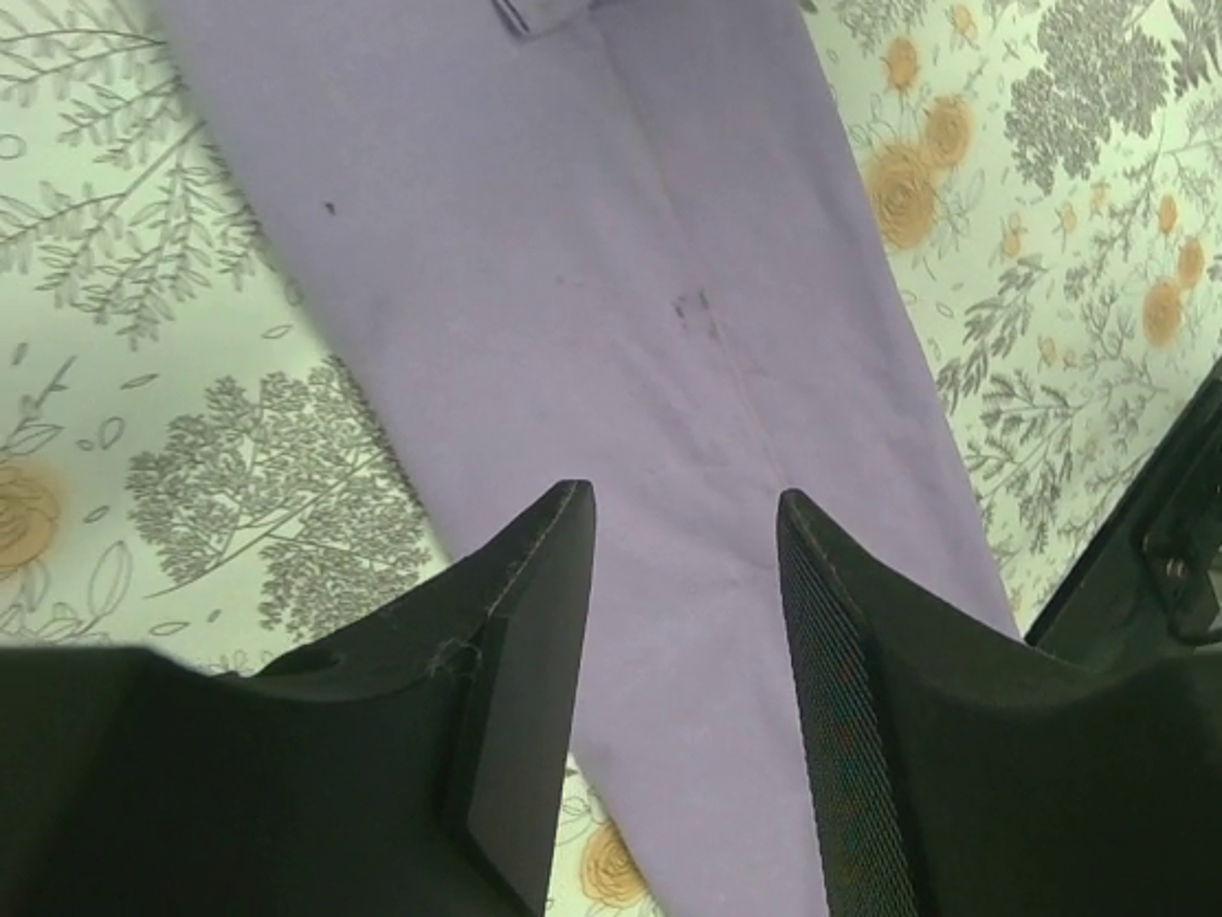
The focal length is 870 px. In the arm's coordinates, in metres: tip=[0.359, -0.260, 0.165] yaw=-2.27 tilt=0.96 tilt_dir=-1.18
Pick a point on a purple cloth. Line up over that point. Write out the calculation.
Purple cloth: pixel (515, 100)
Where the gripper would land: (425, 429)
Gap right in the picture ~ 0.029 m
Gap up in the picture ~ 0.105 m
Picture right, in the arm's axes = (cos(yaw), sin(yaw)) = (cos(-2.27), sin(-2.27)) = (-0.644, -0.765)
Picture up, in the arm's axes = (-sin(yaw), cos(yaw)) = (0.765, -0.644)
Move = gap right * picture right + gap up * picture up = 0.029 * (-0.644, -0.765) + 0.105 * (0.765, -0.644) = (0.062, -0.090) m
Goal = tip + move = (0.359, -0.260) + (0.062, -0.090) = (0.421, -0.350) m
Length of the move = sqrt(0.062**2 + (-0.090)**2) = 0.109 m
Lined up to begin with (within 0.02 m)? 0.109 >= 0.02, so no
